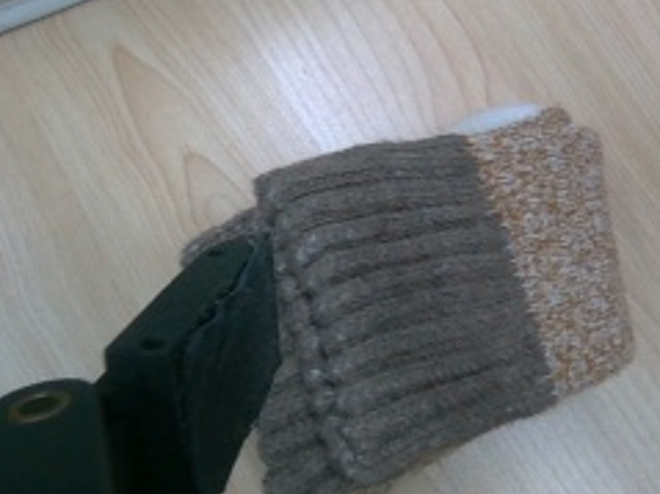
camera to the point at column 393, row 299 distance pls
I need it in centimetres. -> 15.5 cm
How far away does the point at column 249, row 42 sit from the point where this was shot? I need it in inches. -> 10.3 in
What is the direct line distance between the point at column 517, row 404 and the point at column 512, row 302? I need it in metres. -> 0.029 m
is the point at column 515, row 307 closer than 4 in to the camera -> No
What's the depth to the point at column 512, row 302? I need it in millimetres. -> 171 mm
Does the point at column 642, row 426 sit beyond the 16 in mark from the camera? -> No
